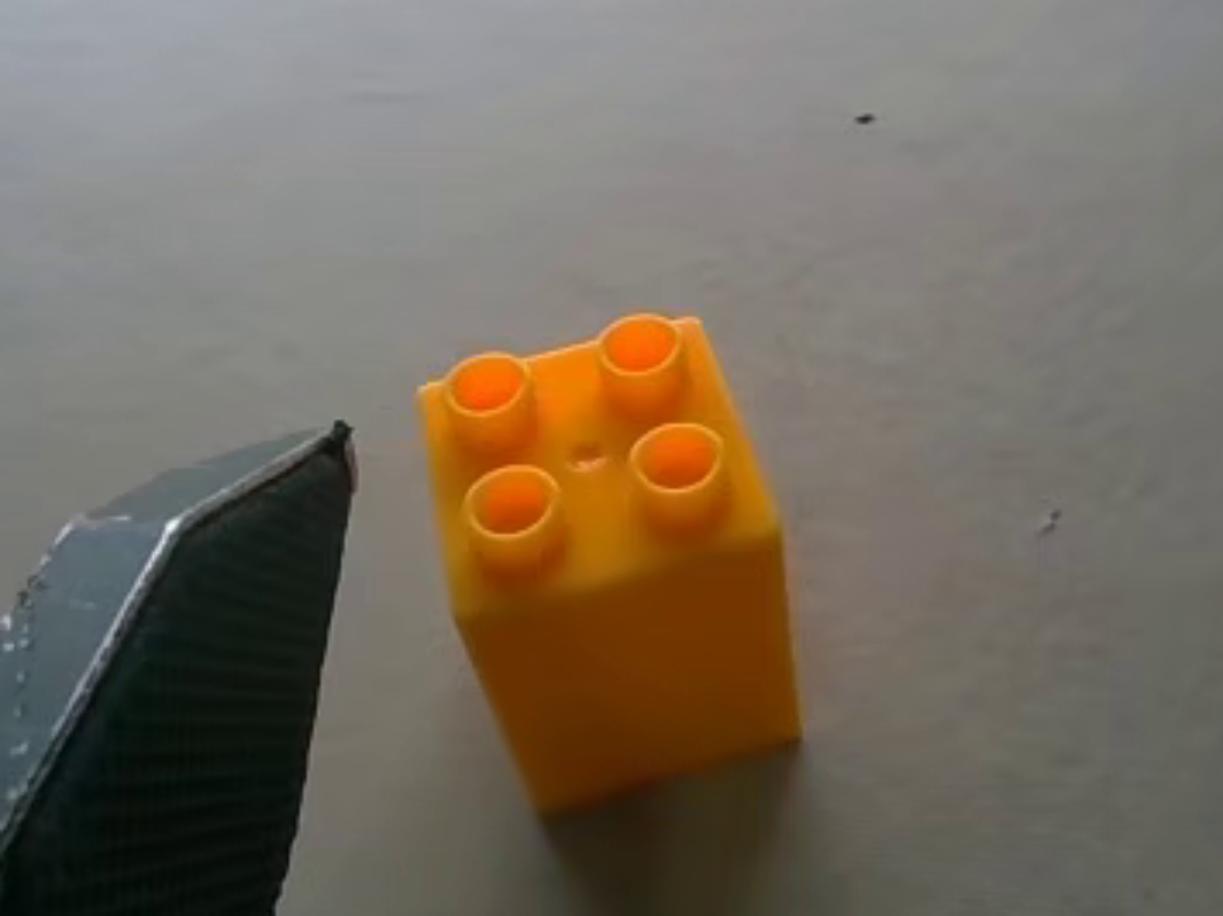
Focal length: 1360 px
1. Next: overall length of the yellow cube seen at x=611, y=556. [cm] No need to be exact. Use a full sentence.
At full length, the yellow cube seen at x=611, y=556 measures close to 5 centimeters.
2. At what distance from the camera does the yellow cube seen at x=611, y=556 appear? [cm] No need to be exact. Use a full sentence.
The yellow cube seen at x=611, y=556 lies at roughly 12 centimeters from the camera.
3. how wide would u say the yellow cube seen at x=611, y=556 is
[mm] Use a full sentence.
In reality, the yellow cube seen at x=611, y=556 is 31 millimeters wide.
